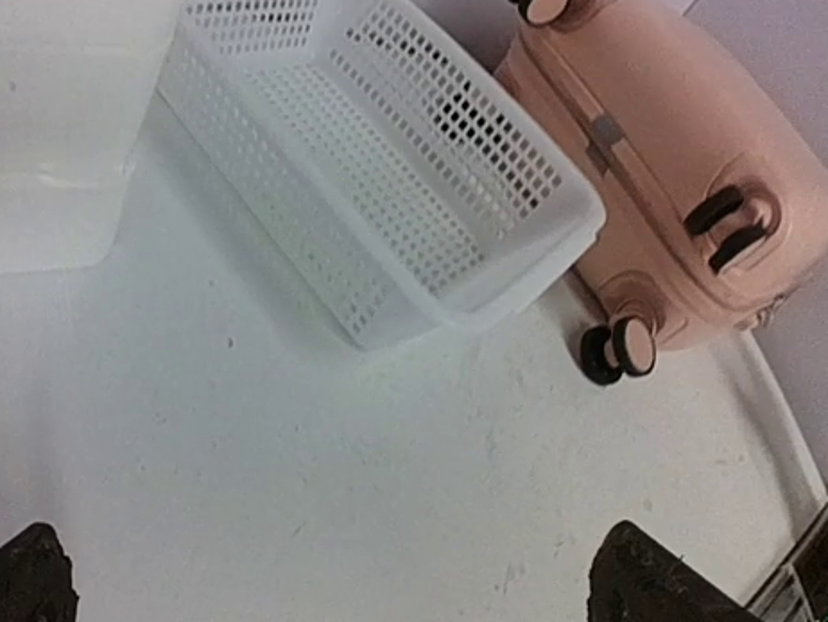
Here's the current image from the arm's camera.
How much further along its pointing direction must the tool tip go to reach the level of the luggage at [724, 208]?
31.3 centimetres from the fingertips.
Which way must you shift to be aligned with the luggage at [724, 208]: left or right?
The luggage at [724, 208]? right.
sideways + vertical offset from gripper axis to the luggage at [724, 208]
Move the gripper 29.3 centimetres right and 5.3 centimetres down.
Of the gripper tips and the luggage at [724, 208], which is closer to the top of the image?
The luggage at [724, 208] is nearer the top of the image than the gripper tips.
